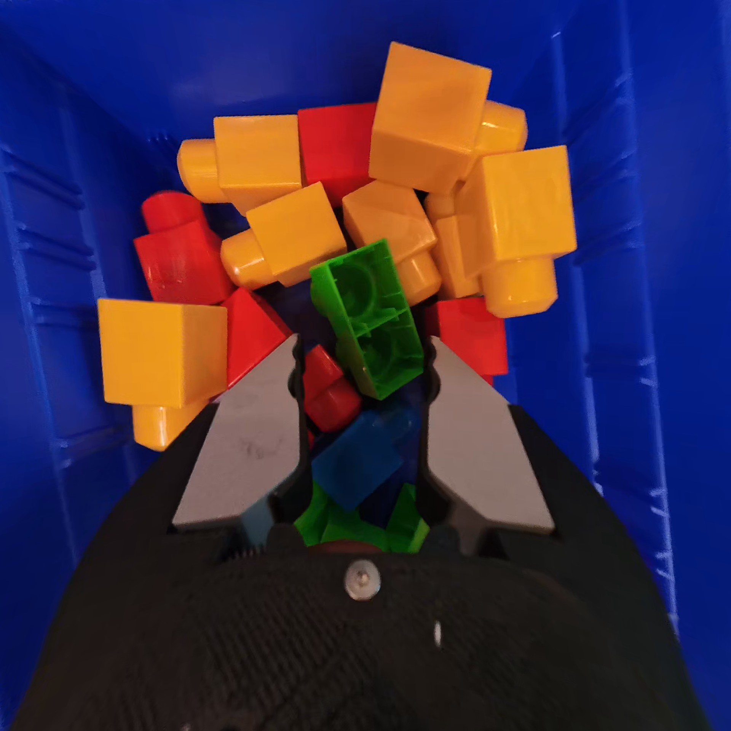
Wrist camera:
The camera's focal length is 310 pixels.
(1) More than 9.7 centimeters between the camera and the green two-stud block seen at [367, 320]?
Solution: Yes.
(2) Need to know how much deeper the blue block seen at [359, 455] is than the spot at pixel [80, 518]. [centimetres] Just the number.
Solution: 4.3
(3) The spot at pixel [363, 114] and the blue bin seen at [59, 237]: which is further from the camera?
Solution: spot at pixel [363, 114]
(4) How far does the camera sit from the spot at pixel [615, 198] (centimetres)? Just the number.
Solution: 10.8
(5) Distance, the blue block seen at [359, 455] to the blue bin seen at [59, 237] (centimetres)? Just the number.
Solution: 14.3
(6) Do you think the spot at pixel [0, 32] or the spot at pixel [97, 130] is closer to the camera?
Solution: spot at pixel [0, 32]
